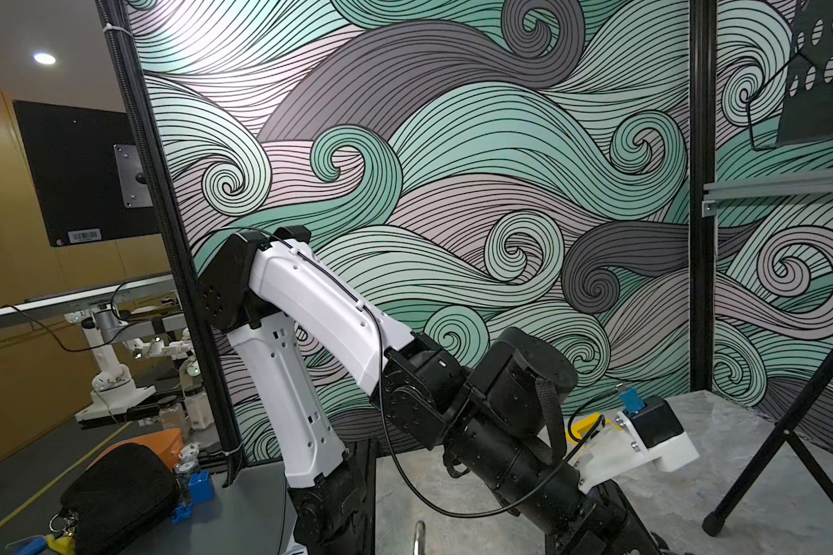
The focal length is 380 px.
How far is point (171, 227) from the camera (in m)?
0.667
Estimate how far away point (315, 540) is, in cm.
44.8
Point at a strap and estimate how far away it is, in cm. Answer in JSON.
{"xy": [545, 389], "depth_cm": 29.8}
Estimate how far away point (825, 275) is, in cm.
59.2
